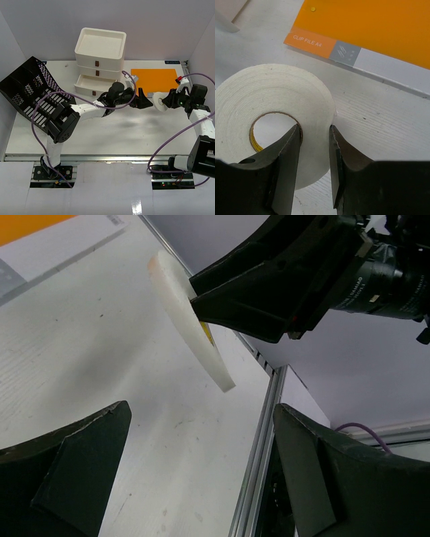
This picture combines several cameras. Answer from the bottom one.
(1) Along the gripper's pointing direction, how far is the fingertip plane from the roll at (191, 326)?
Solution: ~3.6 centimetres
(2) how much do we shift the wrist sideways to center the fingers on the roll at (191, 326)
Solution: left 0.5 centimetres
